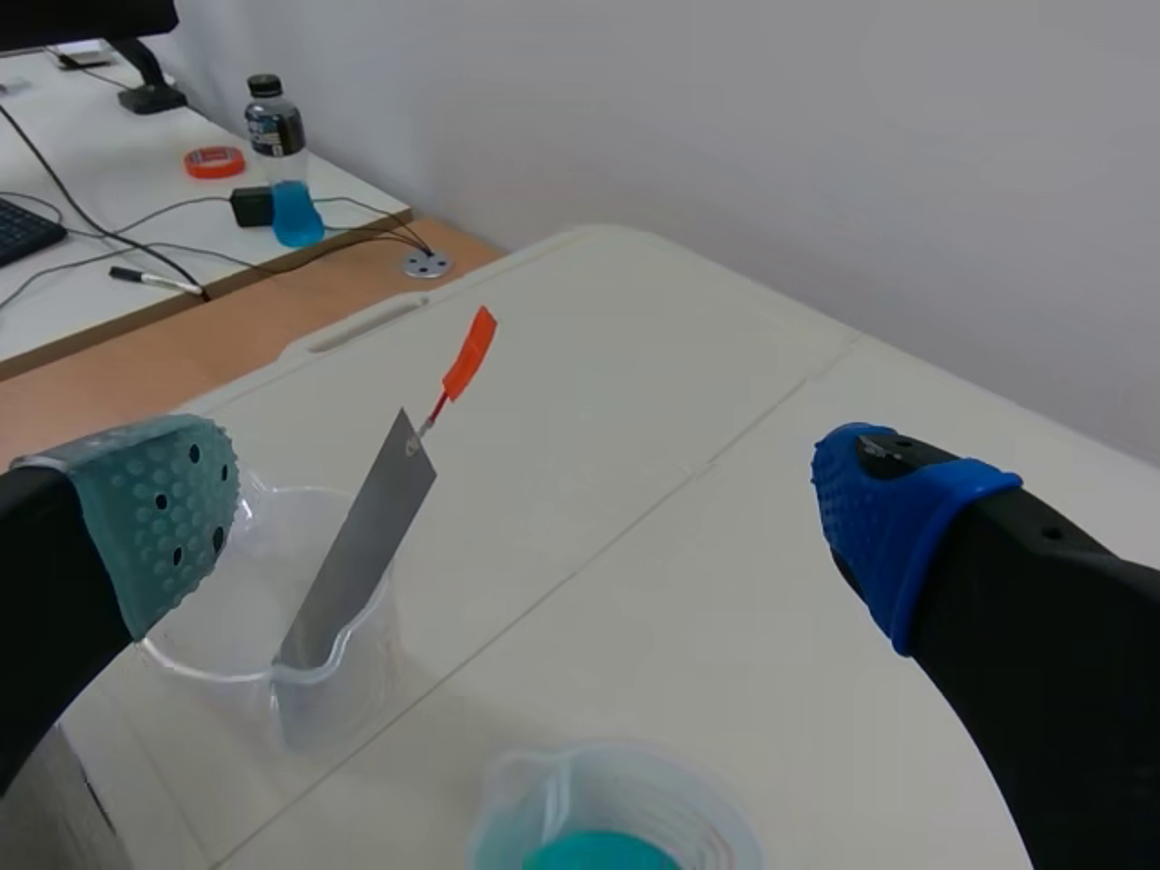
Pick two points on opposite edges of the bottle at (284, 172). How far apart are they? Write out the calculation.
True span ≈ 22.4 cm
Edges: (265, 75), (299, 245)
Span in pixels = √((299 - 265)² + (245 - 75)²) = 173 px
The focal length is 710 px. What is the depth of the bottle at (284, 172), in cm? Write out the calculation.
Depth = focal length · true span / span in pixels = 710 · 22.4 / 173 = 91.9 cm
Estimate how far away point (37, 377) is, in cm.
79.2
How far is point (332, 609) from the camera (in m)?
0.287
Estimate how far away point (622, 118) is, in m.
0.779
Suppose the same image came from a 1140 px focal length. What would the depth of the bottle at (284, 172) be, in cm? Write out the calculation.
Depth = focal length · true span / span in pixels = 1140 · 22.4 / 173 = 147.6 cm
